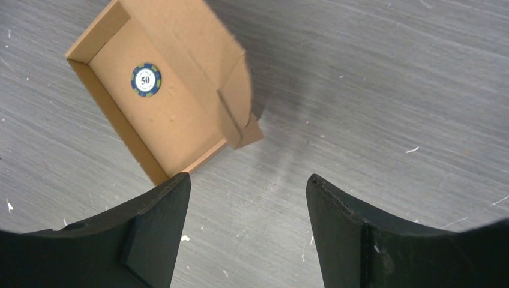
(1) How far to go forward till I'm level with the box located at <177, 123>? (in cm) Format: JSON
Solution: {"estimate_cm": 13.9}
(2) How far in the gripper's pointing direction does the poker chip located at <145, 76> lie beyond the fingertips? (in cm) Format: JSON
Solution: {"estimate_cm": 18.3}
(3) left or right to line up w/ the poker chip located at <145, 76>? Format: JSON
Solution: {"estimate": "left"}
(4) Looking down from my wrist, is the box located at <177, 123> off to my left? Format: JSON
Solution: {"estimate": true}
